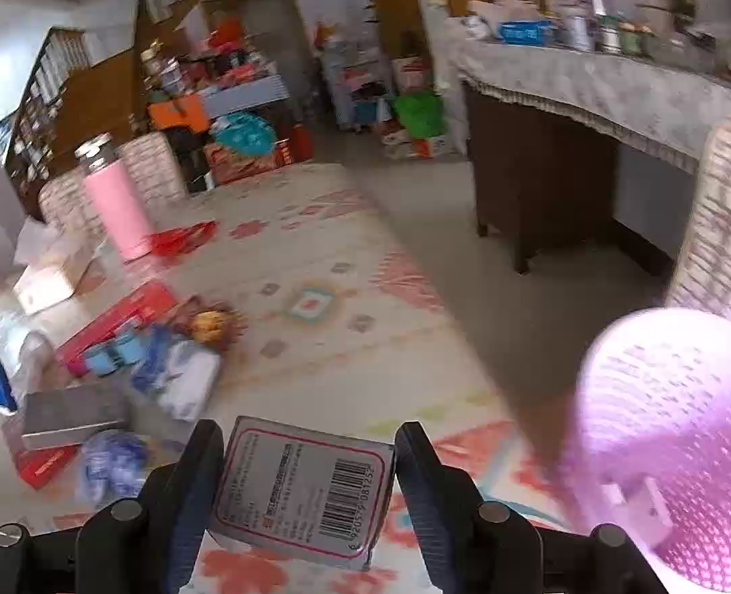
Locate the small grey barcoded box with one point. column 304, row 491
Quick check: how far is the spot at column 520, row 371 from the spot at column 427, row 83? 2.76 m
